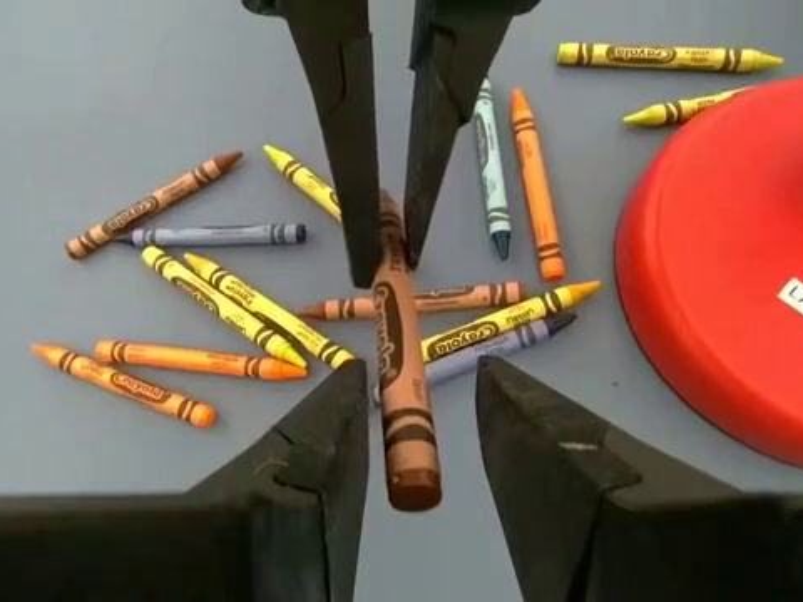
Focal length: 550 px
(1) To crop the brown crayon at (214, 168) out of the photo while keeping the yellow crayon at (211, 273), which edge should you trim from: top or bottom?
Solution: Top
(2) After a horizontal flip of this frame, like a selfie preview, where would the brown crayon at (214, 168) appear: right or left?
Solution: Right
